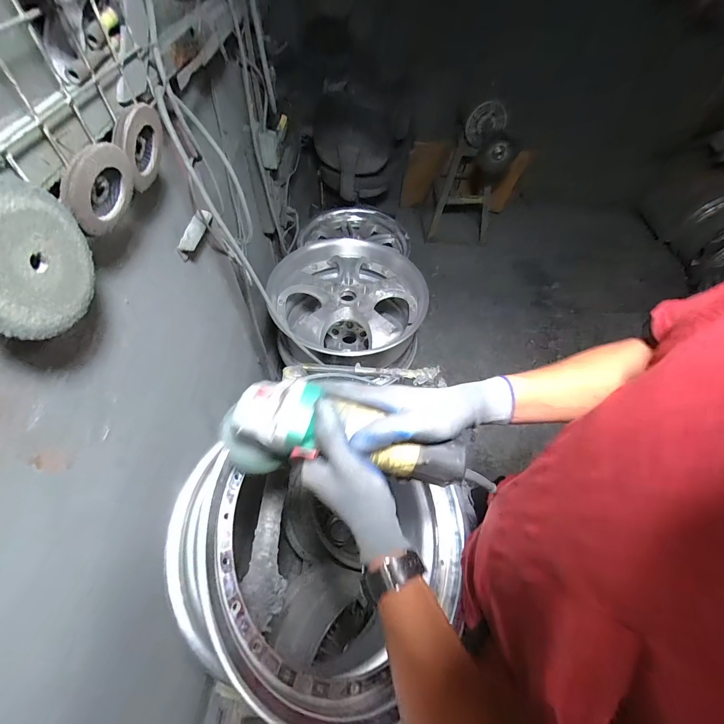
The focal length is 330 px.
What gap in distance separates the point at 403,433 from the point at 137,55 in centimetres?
57.8

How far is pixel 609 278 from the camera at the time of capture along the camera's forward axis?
1.80 meters

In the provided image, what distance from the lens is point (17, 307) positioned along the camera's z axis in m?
0.28

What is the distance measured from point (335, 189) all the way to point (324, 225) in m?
0.50

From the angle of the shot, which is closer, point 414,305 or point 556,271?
point 414,305

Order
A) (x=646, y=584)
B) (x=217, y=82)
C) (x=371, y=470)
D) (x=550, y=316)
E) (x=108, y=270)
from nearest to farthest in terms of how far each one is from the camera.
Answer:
1. (x=646, y=584)
2. (x=371, y=470)
3. (x=108, y=270)
4. (x=217, y=82)
5. (x=550, y=316)

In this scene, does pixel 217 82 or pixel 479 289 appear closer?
pixel 217 82

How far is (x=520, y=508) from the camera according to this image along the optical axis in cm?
32.1

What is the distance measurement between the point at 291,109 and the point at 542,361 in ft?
5.52

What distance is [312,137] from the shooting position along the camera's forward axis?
150.3 centimetres

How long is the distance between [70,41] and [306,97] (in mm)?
1298

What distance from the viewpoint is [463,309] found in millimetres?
1783

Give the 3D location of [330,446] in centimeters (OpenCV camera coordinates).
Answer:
(-3.1, 8.4, 32.6)

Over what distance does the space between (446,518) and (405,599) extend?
0.31 m

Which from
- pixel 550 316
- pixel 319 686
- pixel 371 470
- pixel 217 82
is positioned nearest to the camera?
pixel 371 470

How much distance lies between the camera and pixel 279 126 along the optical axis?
122.3 centimetres

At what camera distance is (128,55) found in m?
0.41

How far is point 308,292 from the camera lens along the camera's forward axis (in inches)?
39.86

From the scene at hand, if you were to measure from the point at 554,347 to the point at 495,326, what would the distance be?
1.055ft

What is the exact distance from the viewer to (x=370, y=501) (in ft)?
1.05

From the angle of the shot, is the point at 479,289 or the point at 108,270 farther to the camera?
the point at 479,289

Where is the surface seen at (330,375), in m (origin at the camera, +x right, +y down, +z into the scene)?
(-0.050, 0.021, 0.524)

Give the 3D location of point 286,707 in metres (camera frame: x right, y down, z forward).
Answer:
(-0.075, 0.342, 0.322)
